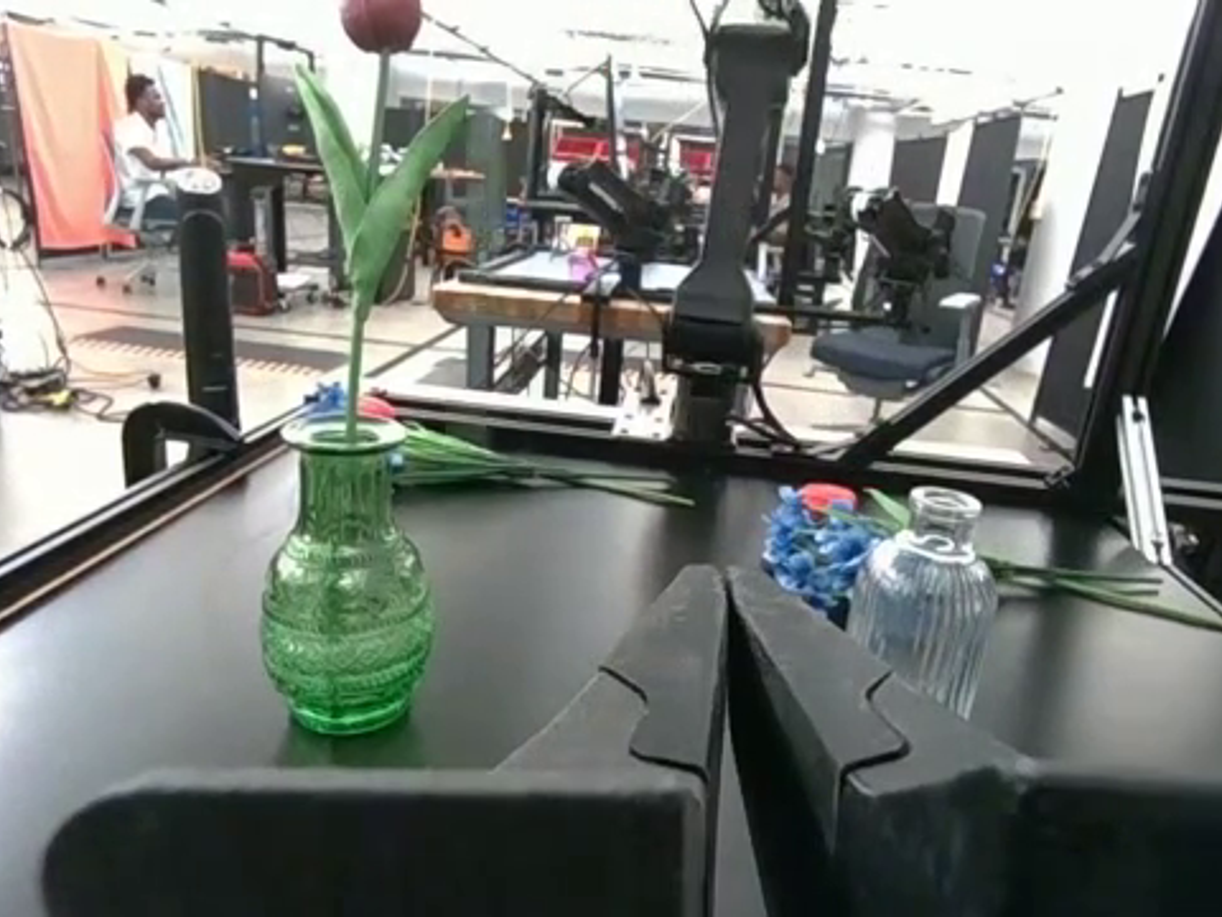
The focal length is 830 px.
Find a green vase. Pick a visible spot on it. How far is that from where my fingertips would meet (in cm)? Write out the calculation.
Where the fingertips would meet: pixel (730, 610), depth ≈ 11.0 cm
Green vase: pixel (347, 589), depth ≈ 34.6 cm
Forward = object depth − fingertip depth = 34.6 − 11.0 = 23.6 cm
Right of the fingertips ≈ -13.9 cm
Down from the fingertips ≈ 3.3 cm
Total distance = √(forward² + right² + down²) = √(23.6² + (-13.9)² + 3.3²) = 27.6 cm
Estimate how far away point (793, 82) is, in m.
0.755
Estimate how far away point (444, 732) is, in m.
0.380
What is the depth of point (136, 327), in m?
4.569
